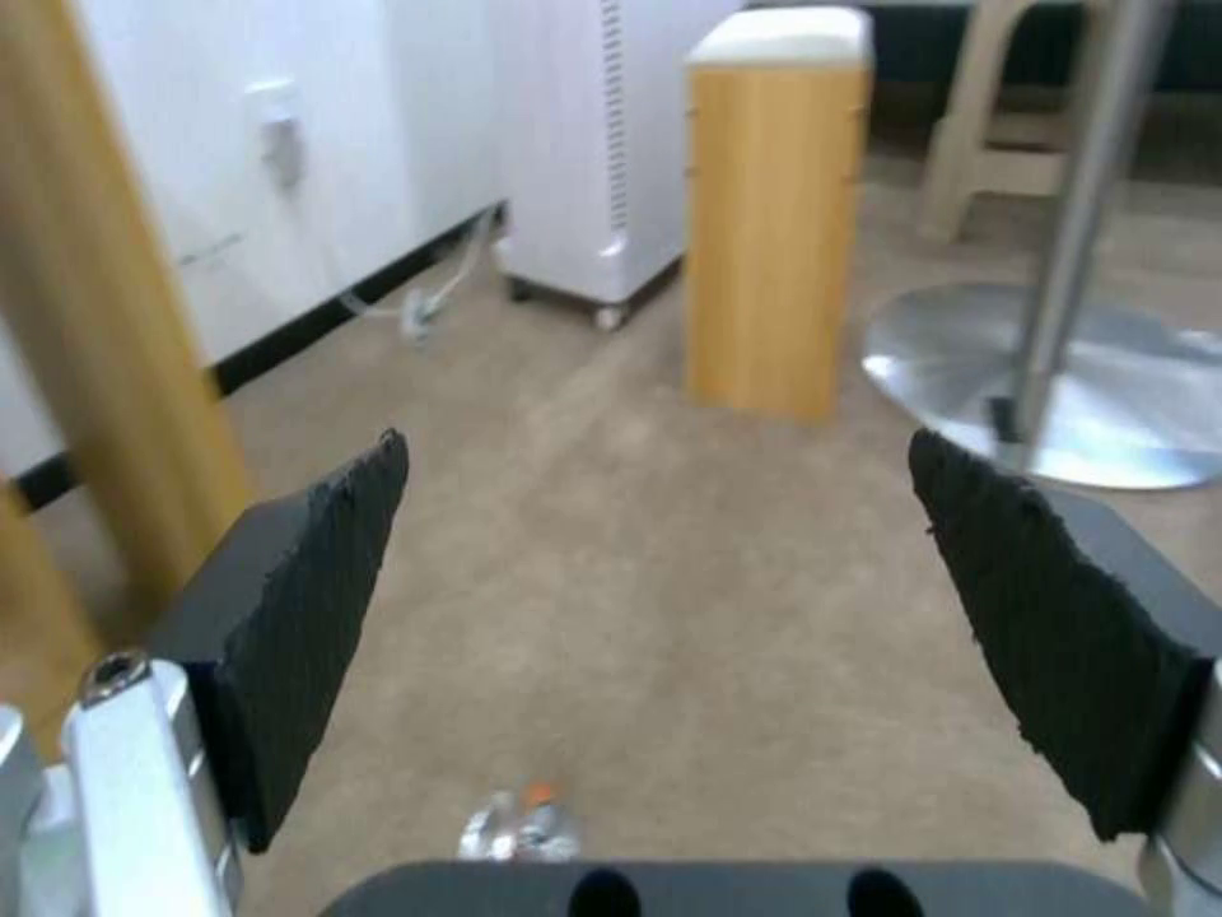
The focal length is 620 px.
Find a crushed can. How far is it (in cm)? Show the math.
Pixel: (519, 828)
Opposite edges: (467, 823), (572, 823)
Apparent size = 572 - 467 = 105 px
True size ≈ 10.4 cm
Depth = focal length × true size / apparent size = 620 × 10.4 / 105 = 61.4 cm
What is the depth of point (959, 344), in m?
1.11
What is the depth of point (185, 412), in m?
0.56
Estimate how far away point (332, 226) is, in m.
1.34
